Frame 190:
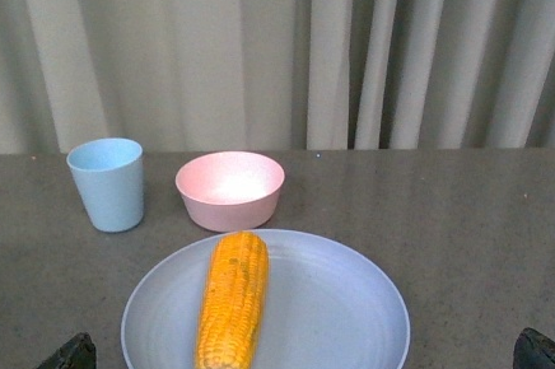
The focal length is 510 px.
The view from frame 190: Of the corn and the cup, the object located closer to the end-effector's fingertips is the corn.
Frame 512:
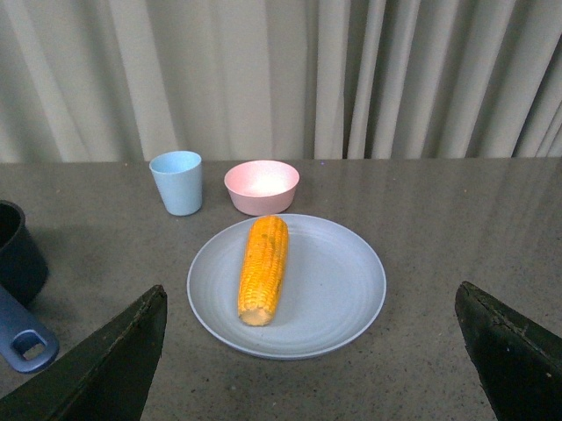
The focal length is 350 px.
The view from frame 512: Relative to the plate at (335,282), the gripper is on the left.
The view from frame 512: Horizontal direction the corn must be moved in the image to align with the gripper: right.
